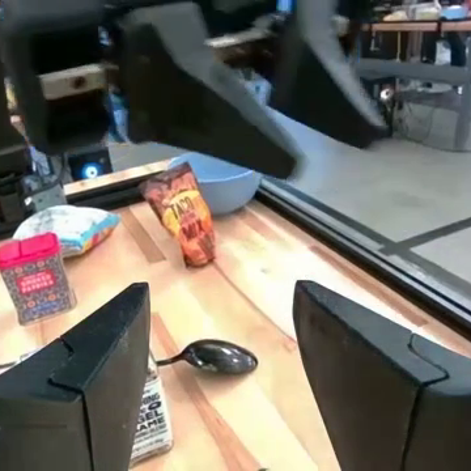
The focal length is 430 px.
fingertip distance (the orange packet located at (186, 216)) (meters): 0.409
